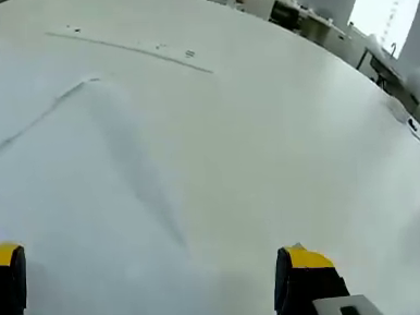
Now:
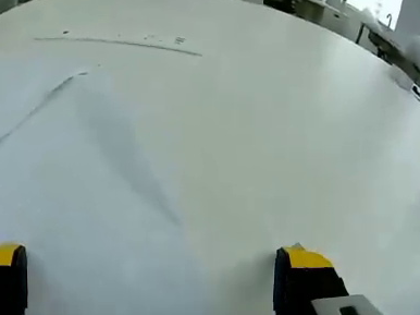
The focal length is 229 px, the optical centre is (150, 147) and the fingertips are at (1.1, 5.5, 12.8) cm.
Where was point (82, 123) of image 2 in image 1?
[91, 130]
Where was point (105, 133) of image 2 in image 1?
[115, 145]
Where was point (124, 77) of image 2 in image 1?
[136, 88]
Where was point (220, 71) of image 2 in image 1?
[228, 90]
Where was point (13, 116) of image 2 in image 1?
[23, 115]
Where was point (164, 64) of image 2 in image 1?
[174, 77]
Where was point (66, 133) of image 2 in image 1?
[78, 141]
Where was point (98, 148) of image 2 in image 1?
[108, 159]
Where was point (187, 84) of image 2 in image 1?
[196, 101]
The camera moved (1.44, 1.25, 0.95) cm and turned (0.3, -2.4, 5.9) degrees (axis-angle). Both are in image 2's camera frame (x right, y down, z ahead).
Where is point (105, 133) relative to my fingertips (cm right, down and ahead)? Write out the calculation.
Match in image 1: (115, 145)
Lens distortion: small
Corrected for the turn = (115, 145) rotated by (-0.3, 2.4, -5.9) degrees = (125, 149)
Shift in x = 125 - 105 = 20 px
Pixels from centre = 125 - 150 = -25 px
Depth = (focal length * move right - pixels from centre * move ahead) / shift = (229 * 1.44 - (-25) * 0.95) / 20 = (329.76 - (-23.75)) / 20 = 353.51 / 20 = 17.7 cm
Right of the camera = (x - centre x) * depth / focal length = (105 - 150) * 17.7 / 229 = -3.5 cm
Down from the camera = (y - centre y) * depth / focal length = (133 - 147) * 17.7 / 229 = -1.1 cm
From the fingertips = (right, down, depth) - fingertips = (-3.5, -1.1, 17.7) - (1.1, 5.5, 12.8) = (-4.6, -6.6, 4.9) cm
Between the fingers? no
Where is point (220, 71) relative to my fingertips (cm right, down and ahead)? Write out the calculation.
Match in image 1: (228, 90)
Lens distortion: too large to triangulate
Estimated depth: about 24.6 cm
Right of the camera: about 8.1 cm
Down from the camera: about -8.8 cm
From the fingertips = (right, down, depth) - fingertips = (8.1, -8.8, 24.6) - (1.1, 5.5, 12.8) = (7.0, -14.3, 11.8) cm
Between the fingers? no
